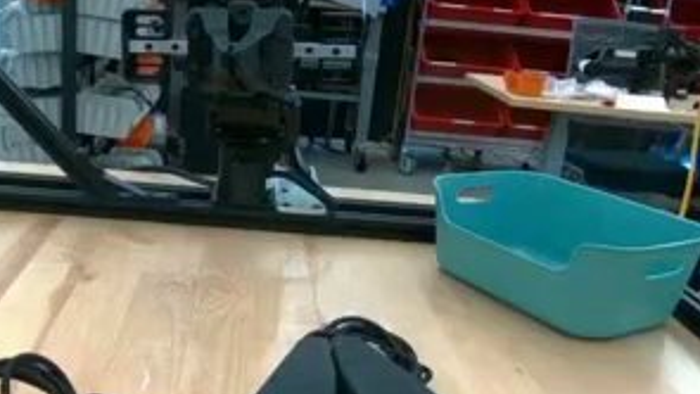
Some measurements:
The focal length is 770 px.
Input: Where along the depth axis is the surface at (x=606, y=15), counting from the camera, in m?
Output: 4.456 m
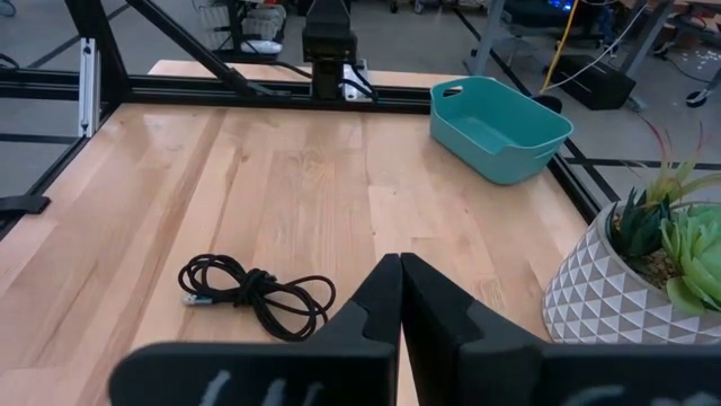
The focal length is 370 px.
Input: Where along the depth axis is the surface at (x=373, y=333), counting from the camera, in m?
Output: 0.060 m
